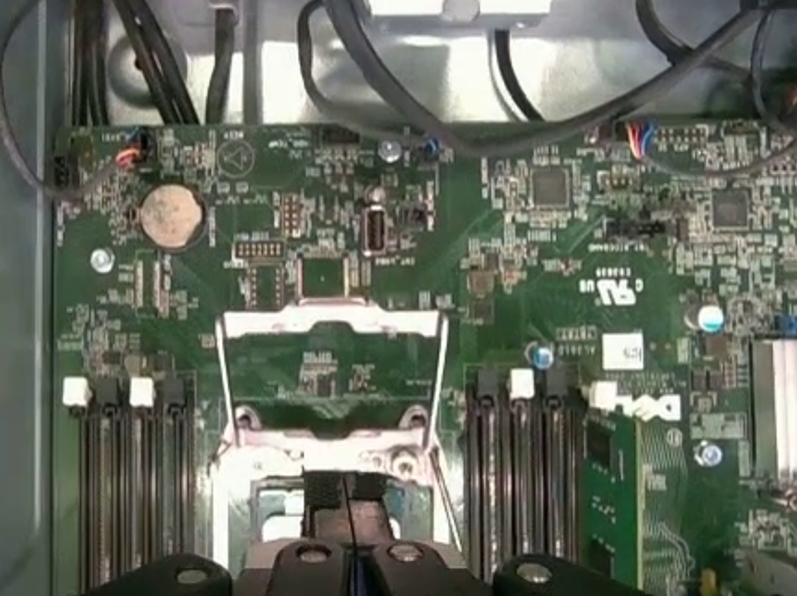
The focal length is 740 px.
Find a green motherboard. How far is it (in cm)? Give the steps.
Pixel: (573, 265)
Endpoints: (56, 359), (762, 371)
Apparent size = sqrt((762 - 56)**2 + (371 - 359)**2) = 706 px
True size ~ 22.6 cm
Depth = focal length * true size / apparent size = 740 * 22.6 / 706 = 23.7 cm
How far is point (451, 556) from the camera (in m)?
0.114
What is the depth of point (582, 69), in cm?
25.3
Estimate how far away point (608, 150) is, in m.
0.239
